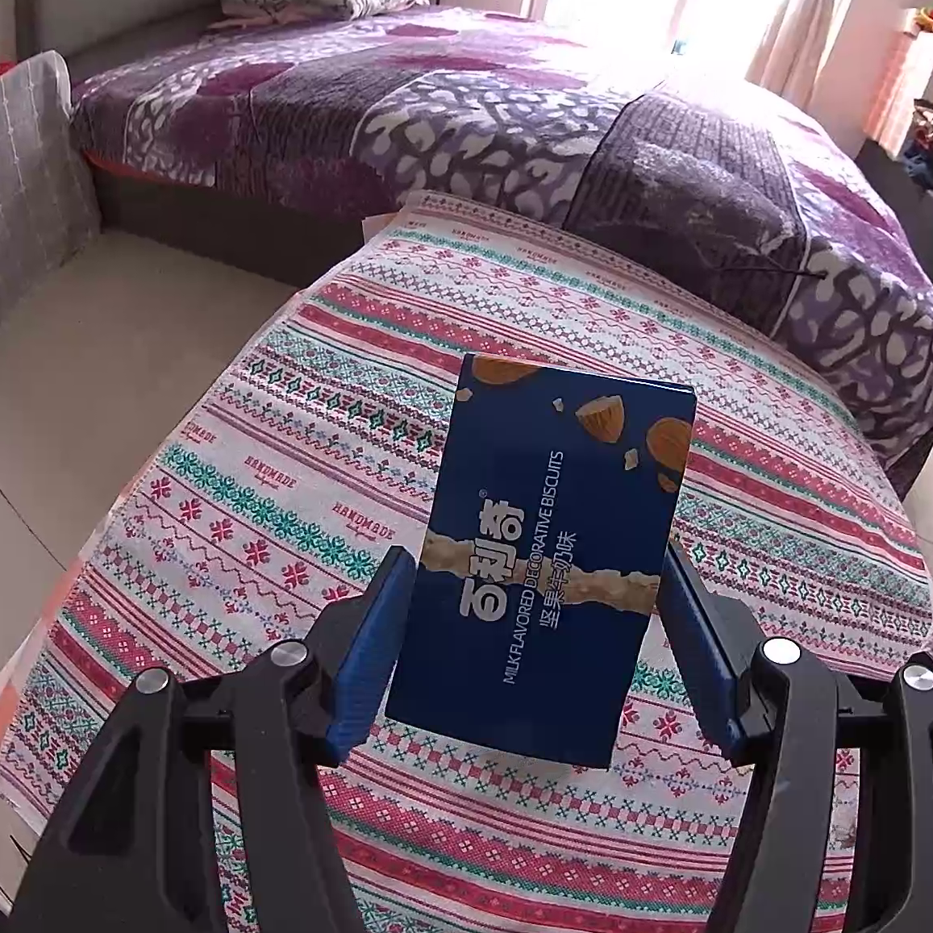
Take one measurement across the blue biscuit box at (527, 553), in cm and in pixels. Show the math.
Physical span ≈ 5.2 cm
Edges: (426, 527), (659, 587)
Span in pixels = sqrt((659 - 426)^2 + (587 - 527)^2) = 241 px
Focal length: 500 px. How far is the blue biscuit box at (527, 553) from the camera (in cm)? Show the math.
Depth = focal length * physical span / span in pixels = 500 * 5.2 / 241 = 10.8 cm
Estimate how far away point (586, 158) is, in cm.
48.4
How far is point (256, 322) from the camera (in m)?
0.70
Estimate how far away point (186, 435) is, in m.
0.28
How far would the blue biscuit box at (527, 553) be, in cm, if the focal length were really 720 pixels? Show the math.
Depth = focal length * physical span / span in pixels = 720 * 5.2 / 241 = 15.5 cm
